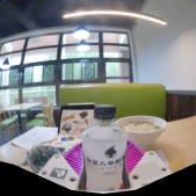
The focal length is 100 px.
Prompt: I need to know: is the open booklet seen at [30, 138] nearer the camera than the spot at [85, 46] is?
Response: Yes.

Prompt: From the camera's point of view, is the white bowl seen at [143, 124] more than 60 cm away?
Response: No.

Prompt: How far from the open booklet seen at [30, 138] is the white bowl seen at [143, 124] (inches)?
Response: I'd say 21.8 in.

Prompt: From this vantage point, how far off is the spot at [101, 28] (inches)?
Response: Depth: 109.5 in.

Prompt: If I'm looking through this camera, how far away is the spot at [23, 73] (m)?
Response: 2.584 m, roughly.

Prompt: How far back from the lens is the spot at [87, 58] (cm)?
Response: It's 297.7 cm away.

